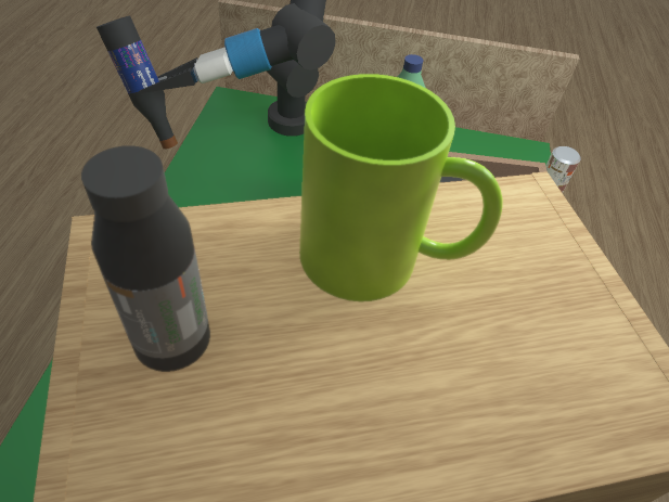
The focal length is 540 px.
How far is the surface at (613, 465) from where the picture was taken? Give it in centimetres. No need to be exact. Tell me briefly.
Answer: Roughly 27 cm from the viewpoint.
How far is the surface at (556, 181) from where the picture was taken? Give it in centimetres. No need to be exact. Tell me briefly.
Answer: Roughly 105 cm from the viewpoint.
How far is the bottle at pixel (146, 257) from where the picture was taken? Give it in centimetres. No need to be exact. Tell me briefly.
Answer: Roughly 22 cm from the viewpoint.
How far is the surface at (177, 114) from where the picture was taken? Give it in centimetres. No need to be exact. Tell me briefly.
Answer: Roughly 222 cm from the viewpoint.
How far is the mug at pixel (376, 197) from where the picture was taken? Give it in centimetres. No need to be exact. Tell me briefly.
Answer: Roughly 26 cm from the viewpoint.
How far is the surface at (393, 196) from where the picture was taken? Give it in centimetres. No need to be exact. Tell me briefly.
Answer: Roughly 26 cm from the viewpoint.
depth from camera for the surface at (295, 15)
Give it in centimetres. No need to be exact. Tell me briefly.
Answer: Maybe 92 cm.
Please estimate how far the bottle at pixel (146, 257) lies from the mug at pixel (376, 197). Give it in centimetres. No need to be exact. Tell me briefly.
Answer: Around 11 cm, point to point.
